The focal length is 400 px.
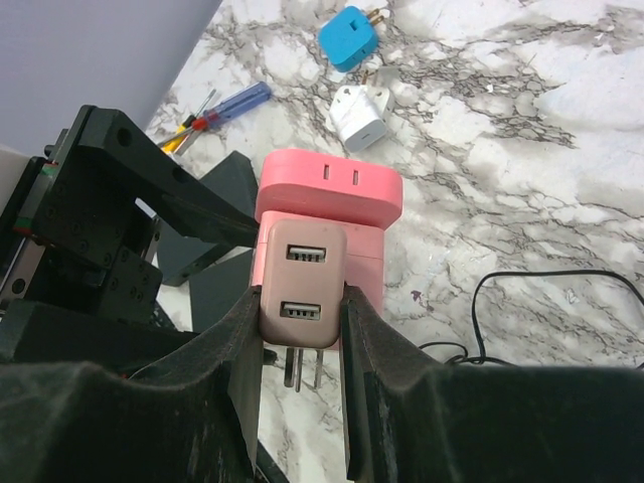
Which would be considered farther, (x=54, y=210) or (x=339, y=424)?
(x=339, y=424)

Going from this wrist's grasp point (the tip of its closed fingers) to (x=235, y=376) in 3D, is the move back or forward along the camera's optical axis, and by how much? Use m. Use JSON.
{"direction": "back", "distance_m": 0.067}

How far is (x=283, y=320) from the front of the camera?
124mm

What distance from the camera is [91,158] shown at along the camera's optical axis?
167mm

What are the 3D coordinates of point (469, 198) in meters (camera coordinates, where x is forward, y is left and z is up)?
(0.338, -0.124, 0.039)

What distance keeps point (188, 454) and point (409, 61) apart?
42.1cm

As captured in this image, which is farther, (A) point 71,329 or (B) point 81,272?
(B) point 81,272

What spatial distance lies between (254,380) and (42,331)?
0.09 m

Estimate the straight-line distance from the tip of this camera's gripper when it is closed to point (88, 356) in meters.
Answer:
0.09

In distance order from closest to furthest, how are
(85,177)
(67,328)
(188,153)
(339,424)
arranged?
(67,328) → (85,177) → (339,424) → (188,153)

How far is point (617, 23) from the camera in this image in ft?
1.02

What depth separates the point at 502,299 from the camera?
30.7 centimetres

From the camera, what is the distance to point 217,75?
22.18 inches

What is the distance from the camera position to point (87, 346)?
6.04 inches

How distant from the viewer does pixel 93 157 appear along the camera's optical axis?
0.17 meters

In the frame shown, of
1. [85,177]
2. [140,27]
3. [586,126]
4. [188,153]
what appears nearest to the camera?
[85,177]

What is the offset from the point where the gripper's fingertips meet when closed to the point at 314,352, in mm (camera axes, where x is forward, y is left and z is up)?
(231, 4, -85)

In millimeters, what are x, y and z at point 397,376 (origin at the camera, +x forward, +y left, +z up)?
(69, -13, -23)

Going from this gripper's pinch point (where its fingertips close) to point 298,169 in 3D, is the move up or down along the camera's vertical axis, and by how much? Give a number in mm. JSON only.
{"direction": "up", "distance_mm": 50}

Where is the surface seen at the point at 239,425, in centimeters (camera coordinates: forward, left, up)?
(8.7, 1.9, -4.0)

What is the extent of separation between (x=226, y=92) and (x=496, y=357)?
1.536 ft

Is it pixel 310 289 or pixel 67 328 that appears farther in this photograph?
pixel 67 328

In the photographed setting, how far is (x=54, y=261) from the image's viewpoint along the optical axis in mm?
168

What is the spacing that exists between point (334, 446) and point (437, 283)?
0.559 feet

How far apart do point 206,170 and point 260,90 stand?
0.415ft

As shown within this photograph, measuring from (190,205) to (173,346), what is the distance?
0.07 metres

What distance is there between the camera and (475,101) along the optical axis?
0.36 meters
